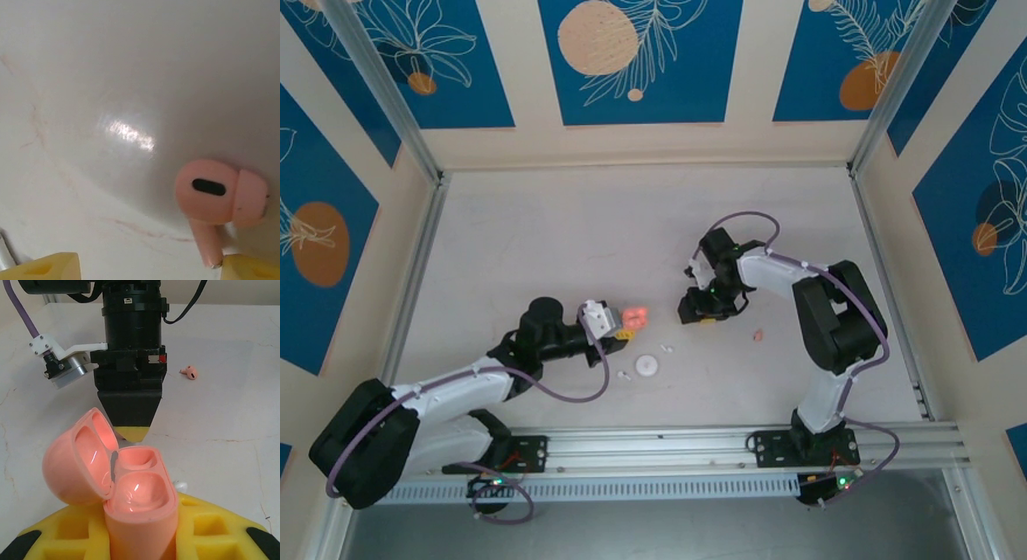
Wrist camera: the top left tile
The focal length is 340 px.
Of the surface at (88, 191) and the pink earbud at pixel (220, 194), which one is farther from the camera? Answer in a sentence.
Looking at the pink earbud at pixel (220, 194) and the surface at (88, 191), the one further back is the surface at (88, 191).
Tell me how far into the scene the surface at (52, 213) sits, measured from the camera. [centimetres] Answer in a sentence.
The distance from the camera to the surface at (52, 213) is 12.6 cm.
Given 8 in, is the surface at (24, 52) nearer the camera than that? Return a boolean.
true
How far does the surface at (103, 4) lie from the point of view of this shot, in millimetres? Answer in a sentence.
From the lens, the surface at (103, 4) is about 86 mm away.
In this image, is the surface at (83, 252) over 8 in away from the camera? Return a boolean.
false
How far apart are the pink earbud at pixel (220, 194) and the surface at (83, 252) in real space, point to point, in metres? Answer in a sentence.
A straight line from the pink earbud at pixel (220, 194) to the surface at (83, 252) would be 0.066 m long.
